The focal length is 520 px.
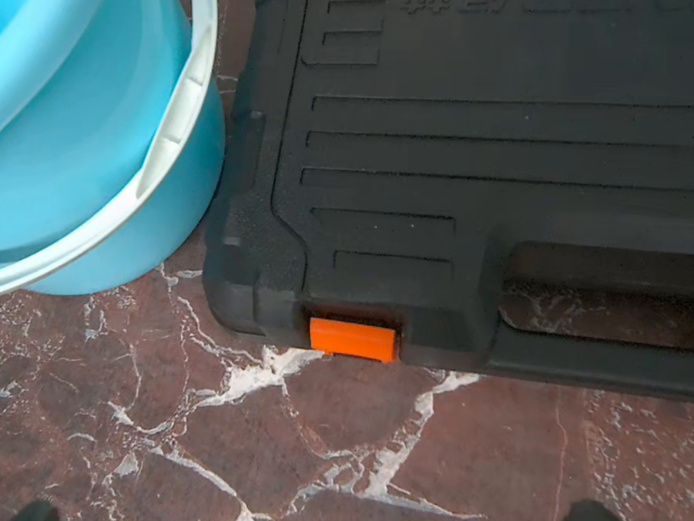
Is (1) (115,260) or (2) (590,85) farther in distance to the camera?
(1) (115,260)

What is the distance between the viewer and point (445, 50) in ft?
0.780

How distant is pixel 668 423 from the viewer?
0.844 ft

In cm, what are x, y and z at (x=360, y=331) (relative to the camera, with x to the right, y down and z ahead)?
(0.5, 2.7, 21.9)

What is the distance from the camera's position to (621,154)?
0.213 m

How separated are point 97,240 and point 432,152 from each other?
14.0 centimetres

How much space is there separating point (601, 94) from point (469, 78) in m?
0.054

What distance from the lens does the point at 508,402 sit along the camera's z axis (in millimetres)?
268

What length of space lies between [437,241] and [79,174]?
14.4cm

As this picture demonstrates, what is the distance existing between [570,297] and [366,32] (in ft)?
0.530

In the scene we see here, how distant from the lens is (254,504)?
268 millimetres

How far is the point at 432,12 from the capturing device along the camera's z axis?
0.245m

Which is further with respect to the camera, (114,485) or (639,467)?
(114,485)

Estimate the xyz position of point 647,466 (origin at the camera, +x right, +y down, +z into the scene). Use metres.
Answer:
(0.136, 0.087, 0.254)

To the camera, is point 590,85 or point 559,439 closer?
point 590,85

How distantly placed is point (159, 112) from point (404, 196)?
0.364 feet

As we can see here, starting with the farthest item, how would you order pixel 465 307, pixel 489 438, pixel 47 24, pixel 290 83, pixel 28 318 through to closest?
pixel 28 318, pixel 489 438, pixel 290 83, pixel 465 307, pixel 47 24

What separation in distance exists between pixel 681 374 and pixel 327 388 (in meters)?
0.156

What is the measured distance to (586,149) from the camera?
0.216m

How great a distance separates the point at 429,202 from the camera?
0.714ft

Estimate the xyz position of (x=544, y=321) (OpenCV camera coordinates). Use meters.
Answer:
(0.099, 0.028, 0.275)

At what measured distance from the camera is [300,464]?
0.889 ft

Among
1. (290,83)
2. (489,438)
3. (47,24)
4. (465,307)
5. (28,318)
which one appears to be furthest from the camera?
(28,318)
